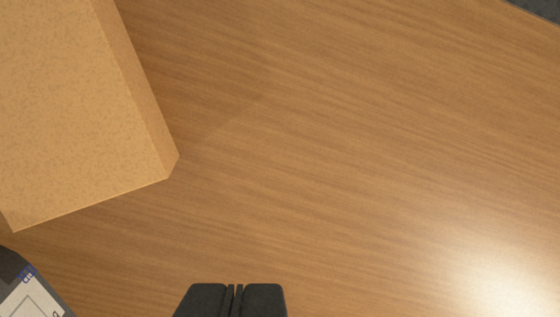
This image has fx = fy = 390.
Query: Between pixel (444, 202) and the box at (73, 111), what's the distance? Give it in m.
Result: Approx. 0.223 m.
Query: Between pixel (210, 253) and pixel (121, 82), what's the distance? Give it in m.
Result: Approx. 0.123 m.
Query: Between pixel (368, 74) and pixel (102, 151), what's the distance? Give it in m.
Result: Approx. 0.150 m.
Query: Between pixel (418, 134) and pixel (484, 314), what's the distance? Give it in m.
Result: Approx. 0.149 m.
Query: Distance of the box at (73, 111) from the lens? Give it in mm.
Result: Approx. 177 mm.
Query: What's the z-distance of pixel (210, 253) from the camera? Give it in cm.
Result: Approx. 25.0 cm.
